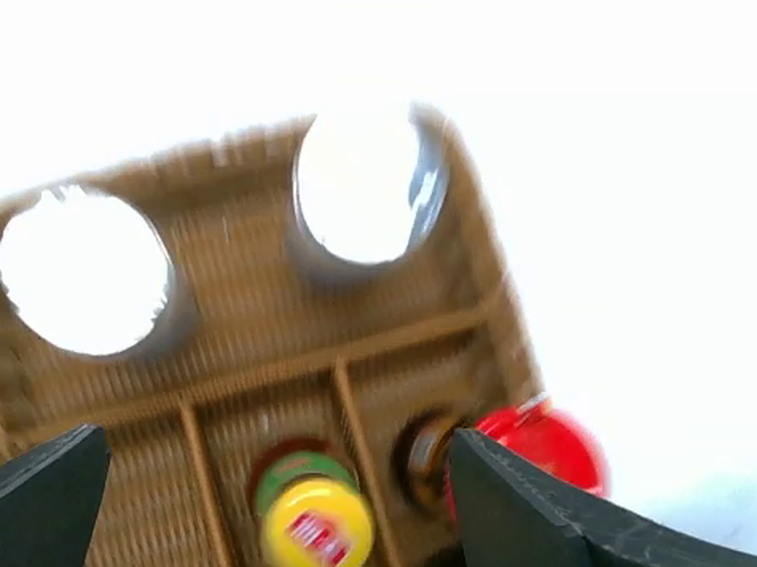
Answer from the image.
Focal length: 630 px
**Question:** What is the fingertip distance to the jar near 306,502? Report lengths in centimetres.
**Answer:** 4.9 centimetres

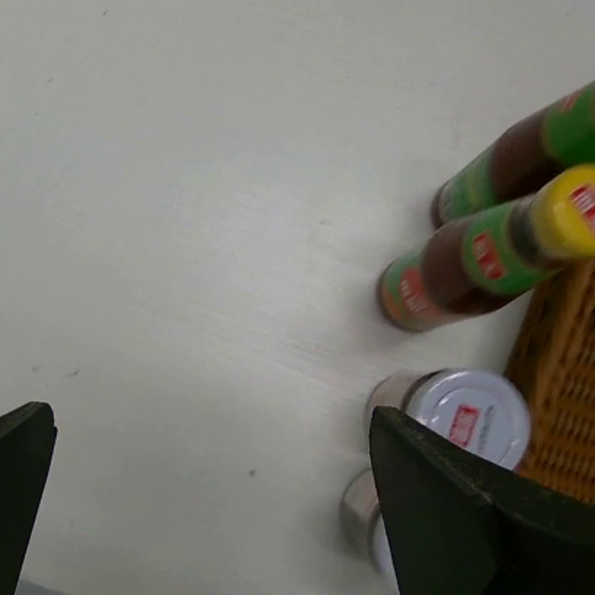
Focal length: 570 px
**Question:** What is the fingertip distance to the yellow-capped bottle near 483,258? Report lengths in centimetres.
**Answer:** 16.4 centimetres

